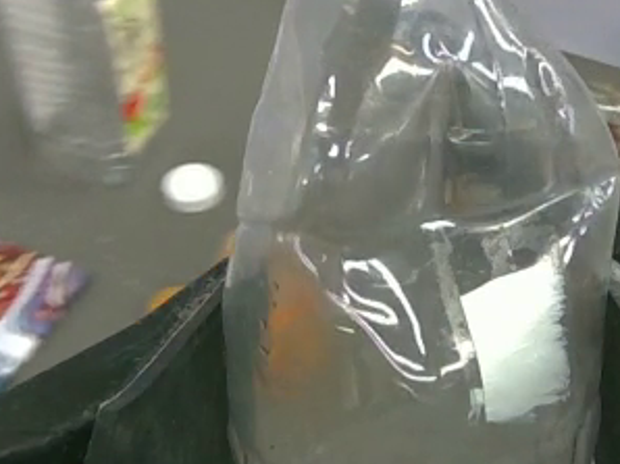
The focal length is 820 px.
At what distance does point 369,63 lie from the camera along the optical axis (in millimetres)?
101

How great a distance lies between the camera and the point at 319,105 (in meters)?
0.103

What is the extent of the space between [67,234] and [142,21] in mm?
164

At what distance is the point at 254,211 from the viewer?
0.109 metres

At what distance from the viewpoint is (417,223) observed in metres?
0.100

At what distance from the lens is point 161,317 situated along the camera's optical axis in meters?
0.117

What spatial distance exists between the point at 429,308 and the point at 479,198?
0.050 feet

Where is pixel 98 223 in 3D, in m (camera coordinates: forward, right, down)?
(0.623, -0.154, -0.007)

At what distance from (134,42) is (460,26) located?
0.500 metres

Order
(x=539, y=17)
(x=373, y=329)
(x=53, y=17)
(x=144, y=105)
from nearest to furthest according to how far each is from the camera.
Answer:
(x=373, y=329) < (x=53, y=17) < (x=144, y=105) < (x=539, y=17)

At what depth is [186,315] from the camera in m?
0.118

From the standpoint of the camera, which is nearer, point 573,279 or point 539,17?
point 573,279

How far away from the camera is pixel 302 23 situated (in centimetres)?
10.7

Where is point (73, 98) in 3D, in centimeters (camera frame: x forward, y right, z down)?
(58.7, -16.4, -9.4)

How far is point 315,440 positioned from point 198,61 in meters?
0.673

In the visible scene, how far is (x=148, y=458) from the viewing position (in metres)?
0.098

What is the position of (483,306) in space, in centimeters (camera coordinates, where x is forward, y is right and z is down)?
(10.1, 2.2, 0.9)

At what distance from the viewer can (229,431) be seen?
0.128 m

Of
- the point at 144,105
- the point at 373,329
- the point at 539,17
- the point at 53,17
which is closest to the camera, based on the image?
the point at 373,329

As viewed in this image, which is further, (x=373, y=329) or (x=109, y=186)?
(x=109, y=186)

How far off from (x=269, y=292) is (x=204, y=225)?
0.523m

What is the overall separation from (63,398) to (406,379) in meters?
0.039

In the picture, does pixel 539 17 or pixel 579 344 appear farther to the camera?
pixel 539 17
